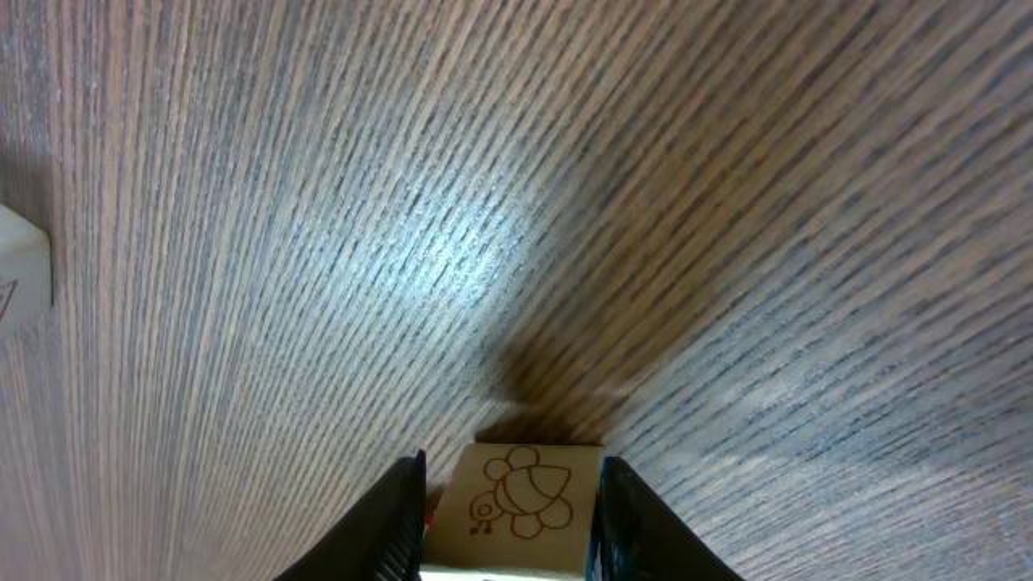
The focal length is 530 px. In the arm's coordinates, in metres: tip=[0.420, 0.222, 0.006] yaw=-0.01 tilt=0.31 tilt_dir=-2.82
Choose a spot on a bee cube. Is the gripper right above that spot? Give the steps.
Bee cube: pixel (520, 509)
Where the gripper would land: (510, 481)
Error right in the image ≈ 0.003 m
Error up in the image ≈ -0.005 m
Image right, in the arm's axes = (cos(yaw), sin(yaw)) = (cos(-0.01), sin(-0.01)) = (1.000, -0.010)
Image up, in the arm's axes = (-sin(yaw), cos(yaw)) = (0.010, 1.000)
Move = error right × image right + error up × image up = 0.003 × (1.000, -0.010) + (-0.005) × (0.010, 1.000) = (0.003, -0.005) m
Target = tip + move = (0.420, 0.222) + (0.003, -0.005) = (0.423, 0.217) m
Length of the move = √(0.003² + (-0.005)²) = 0.006 m
Lined up (within 0.02 m)? 0.006 < 0.02, so yes
